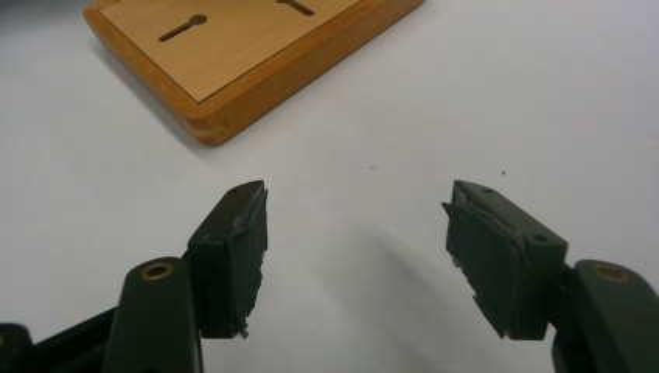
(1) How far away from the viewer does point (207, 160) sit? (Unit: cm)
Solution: 15.9 centimetres
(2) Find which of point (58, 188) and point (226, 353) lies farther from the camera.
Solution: point (58, 188)
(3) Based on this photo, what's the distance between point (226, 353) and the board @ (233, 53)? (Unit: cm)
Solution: 13.1 centimetres
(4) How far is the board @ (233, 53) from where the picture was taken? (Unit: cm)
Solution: 16.3 centimetres
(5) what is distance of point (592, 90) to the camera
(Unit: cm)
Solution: 17.3 centimetres
